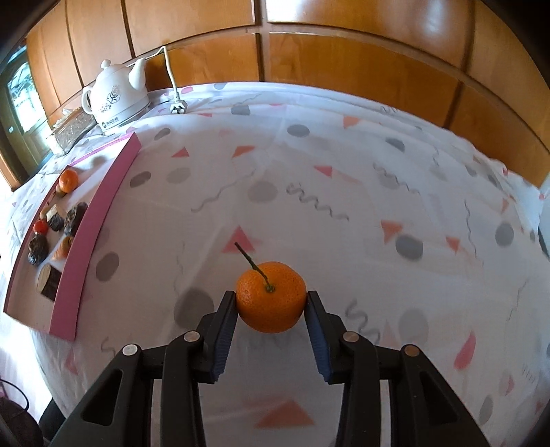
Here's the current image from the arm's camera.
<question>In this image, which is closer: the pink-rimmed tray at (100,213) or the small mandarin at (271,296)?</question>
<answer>The small mandarin.</answer>
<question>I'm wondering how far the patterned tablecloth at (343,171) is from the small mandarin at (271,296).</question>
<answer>Roughly 17.5 cm.</answer>
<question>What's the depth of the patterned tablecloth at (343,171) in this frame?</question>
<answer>Roughly 21.6 cm.</answer>
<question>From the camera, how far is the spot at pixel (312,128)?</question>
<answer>Roughly 25.5 cm.</answer>
